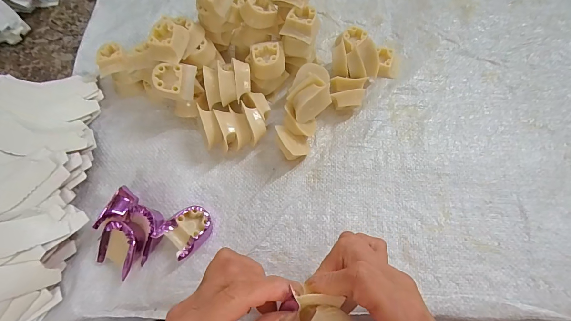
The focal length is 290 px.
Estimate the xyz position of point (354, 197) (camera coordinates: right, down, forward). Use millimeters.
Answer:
(77, 41, 325)

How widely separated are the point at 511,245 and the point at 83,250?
1.433 ft

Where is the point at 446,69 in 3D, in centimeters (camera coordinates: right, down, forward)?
(20.9, -11.9, 38.3)

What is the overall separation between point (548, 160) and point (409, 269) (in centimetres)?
20.9

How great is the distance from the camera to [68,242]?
0.986 feet

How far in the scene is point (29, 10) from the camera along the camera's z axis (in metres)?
0.442

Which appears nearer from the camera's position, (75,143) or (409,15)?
(75,143)

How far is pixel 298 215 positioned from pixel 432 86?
237 millimetres

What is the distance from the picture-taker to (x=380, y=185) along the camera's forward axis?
12.98 inches

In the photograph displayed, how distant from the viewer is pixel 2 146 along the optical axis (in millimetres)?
299

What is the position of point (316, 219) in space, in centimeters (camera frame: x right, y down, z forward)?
(3.3, 6.3, 31.6)

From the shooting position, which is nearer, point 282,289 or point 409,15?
point 282,289

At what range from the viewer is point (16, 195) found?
281 millimetres

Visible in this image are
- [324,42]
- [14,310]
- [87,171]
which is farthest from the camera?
[324,42]

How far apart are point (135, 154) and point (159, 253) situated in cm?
12.0

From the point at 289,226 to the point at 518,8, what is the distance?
459 mm

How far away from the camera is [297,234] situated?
1.015ft

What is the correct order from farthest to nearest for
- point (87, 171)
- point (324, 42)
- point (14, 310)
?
1. point (324, 42)
2. point (87, 171)
3. point (14, 310)

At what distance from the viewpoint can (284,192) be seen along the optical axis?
32.5 centimetres

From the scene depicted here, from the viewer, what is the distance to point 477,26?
41.3cm

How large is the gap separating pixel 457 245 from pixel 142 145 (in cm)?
36.3

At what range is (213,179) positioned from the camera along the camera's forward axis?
1.098 ft

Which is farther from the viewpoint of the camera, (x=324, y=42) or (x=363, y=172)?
(x=324, y=42)
